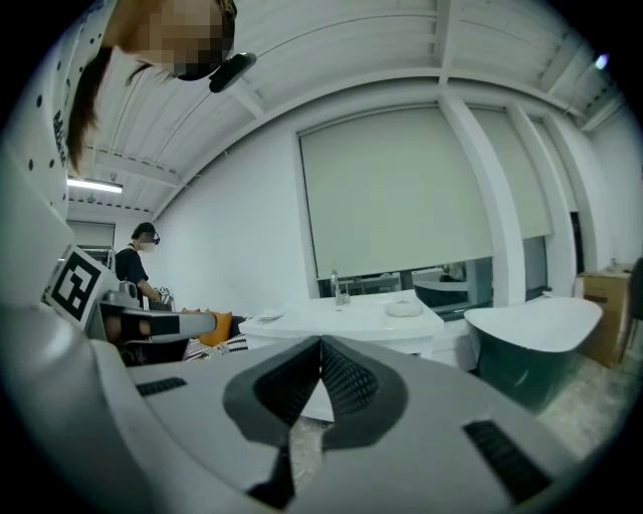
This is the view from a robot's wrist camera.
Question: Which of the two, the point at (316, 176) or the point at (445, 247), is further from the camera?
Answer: point at (316, 176)

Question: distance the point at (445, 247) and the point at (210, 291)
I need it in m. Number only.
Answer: 2.5

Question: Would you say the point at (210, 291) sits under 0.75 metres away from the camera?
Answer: no

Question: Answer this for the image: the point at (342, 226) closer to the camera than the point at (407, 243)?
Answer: no

